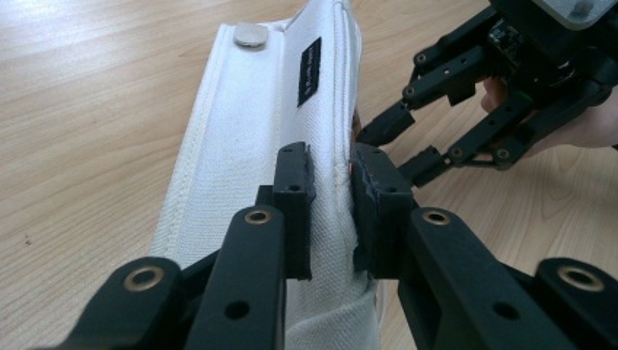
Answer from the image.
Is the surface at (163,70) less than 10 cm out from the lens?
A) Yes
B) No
B)

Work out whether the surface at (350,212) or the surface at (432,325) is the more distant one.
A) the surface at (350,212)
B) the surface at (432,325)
A)

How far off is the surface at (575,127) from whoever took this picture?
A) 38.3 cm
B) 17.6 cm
B)

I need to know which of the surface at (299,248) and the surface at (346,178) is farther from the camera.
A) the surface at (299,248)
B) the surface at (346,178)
B)

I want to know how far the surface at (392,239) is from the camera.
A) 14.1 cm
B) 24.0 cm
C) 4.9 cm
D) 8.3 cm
D)

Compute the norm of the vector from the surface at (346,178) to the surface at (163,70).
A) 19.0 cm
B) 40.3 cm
A)

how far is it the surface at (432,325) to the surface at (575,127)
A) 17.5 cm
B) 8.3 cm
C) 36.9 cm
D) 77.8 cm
A)

